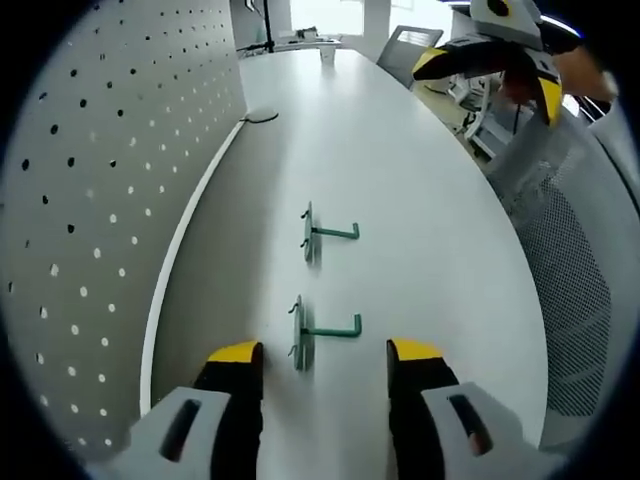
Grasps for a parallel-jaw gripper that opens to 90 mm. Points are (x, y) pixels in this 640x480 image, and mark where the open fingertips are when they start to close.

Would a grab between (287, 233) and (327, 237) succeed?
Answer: Yes

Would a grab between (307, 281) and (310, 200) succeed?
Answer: Yes

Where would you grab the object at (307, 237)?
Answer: [[291, 236], [326, 235]]

